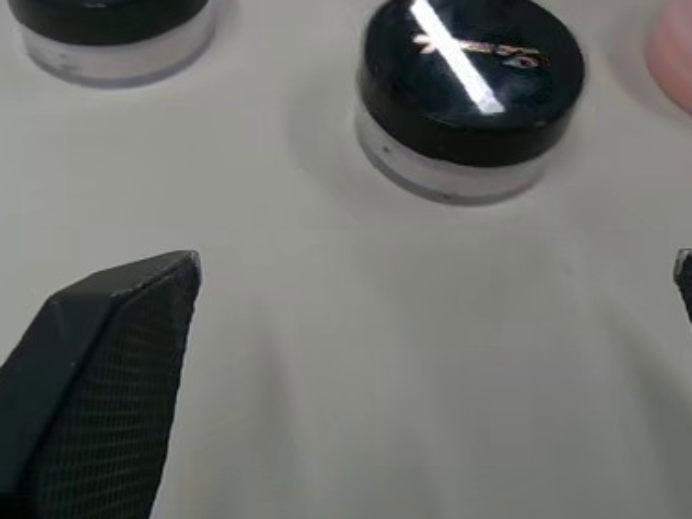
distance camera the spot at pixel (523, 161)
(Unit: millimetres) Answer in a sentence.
The distance from the camera to the spot at pixel (523, 161) is 160 mm.
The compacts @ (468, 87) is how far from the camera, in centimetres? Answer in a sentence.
Along the camera's viewing axis, the compacts @ (468, 87) is 15.5 cm out.
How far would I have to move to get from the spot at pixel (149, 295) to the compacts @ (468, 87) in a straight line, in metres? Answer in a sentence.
The actual distance between the spot at pixel (149, 295) and the compacts @ (468, 87) is close to 0.096 m.
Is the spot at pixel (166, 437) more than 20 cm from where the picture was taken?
no
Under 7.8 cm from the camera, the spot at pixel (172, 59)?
no
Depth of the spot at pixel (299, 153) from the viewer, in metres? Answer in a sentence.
From where the picture was taken, the spot at pixel (299, 153) is about 0.178 m away.
